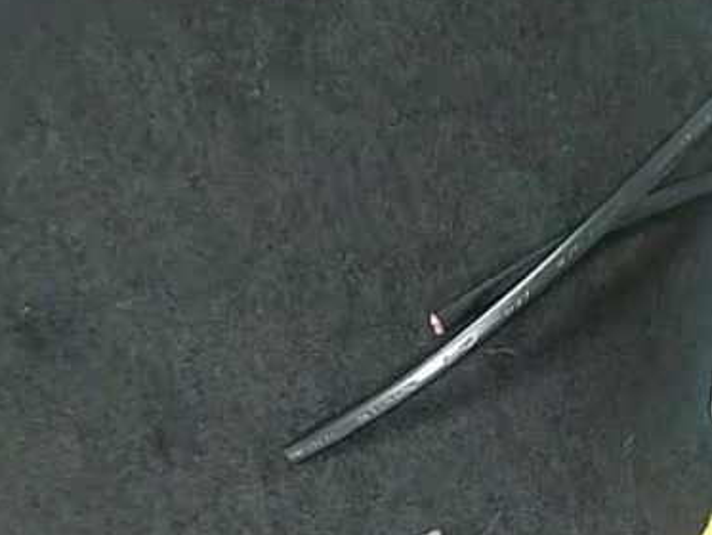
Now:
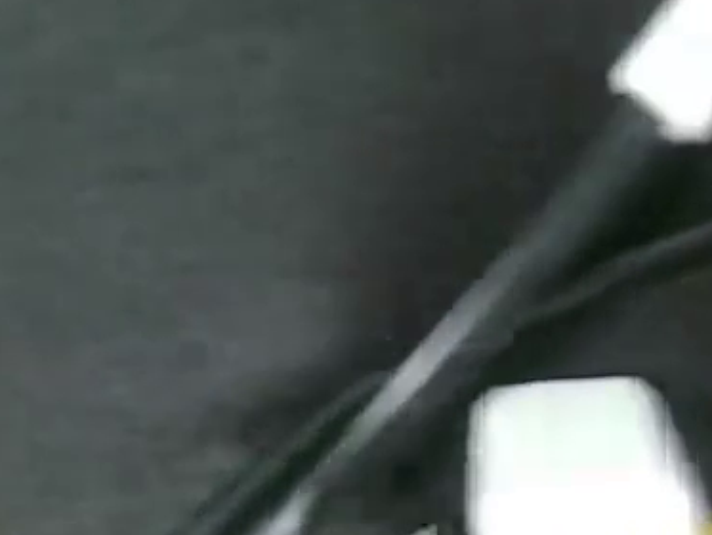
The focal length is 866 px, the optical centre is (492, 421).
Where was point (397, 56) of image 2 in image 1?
[597, 65]
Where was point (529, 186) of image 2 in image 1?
[656, 134]
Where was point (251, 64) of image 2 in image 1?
[524, 63]
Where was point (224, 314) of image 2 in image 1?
[480, 191]
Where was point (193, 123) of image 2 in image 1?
[489, 89]
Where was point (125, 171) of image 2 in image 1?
[448, 110]
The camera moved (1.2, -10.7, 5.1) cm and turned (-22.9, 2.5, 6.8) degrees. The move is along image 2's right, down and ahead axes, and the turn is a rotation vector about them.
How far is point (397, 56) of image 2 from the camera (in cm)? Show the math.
Match in image 1: (597, 65)
Lens distortion: small
Without the rotation = (597, 65) rotated by (22.9, -2.5, -6.8) degrees = (504, -461)
Shift in y = -461 − 56 = -517 px
Pixels from centre = -461 − 421 = -882 px
Depth = (focal length × move down − pixels from centre × move ahead) ÷ shift = (866 × (-10.7) − (-882) × 5.1) ÷ (-517) = (-9266.2 − (-4498.2)) ÷ (-517) = -4768 ÷ (-517) = 9.2 cm
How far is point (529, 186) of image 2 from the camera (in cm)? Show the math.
Match in image 1: (656, 134)
Lens distortion: small
Without the rotation = (656, 134) rotated by (22.9, -2.5, -6.8) degrees = (587, -355)
Shift in y = -355 − 186 = -541 px
Pixels from centre = -355 − 421 = -776 px
Depth = (focal length × move down − pixels from centre × move ahead) ÷ shift = (866 × (-10.7) − (-776) × 5.1) ÷ (-541) = (-9266.2 − (-3957.6)) ÷ (-541) = -5308.6 ÷ (-541) = 9.8 cm
